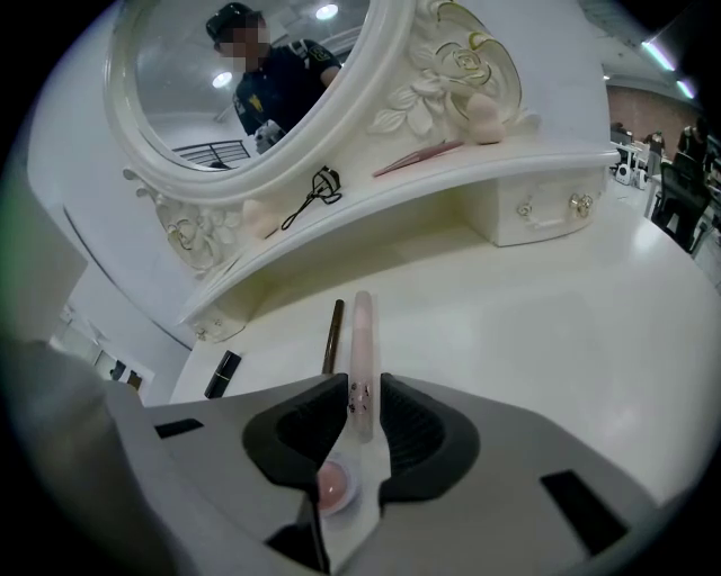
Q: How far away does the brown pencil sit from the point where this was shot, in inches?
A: around 6.4 in
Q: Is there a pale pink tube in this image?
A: yes
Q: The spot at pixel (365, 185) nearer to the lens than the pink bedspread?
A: I'd need a view that shows the pink bedspread, and this one doesn't.
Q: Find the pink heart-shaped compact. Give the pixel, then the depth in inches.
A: I can't spot any pink heart-shaped compact.
